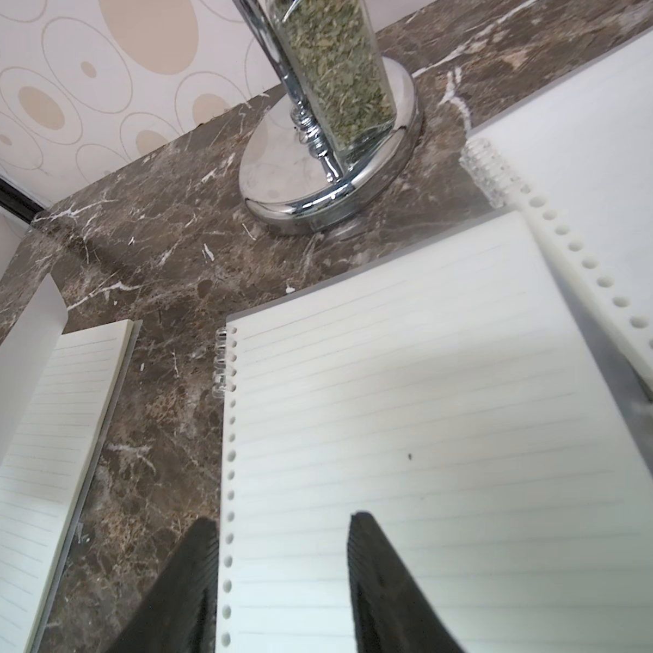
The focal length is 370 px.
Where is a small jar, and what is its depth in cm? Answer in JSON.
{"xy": [325, 35], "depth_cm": 18.3}
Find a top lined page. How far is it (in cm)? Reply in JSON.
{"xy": [420, 402], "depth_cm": 16.7}
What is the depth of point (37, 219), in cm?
62.1
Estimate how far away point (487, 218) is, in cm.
18.8
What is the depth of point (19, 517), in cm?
29.5
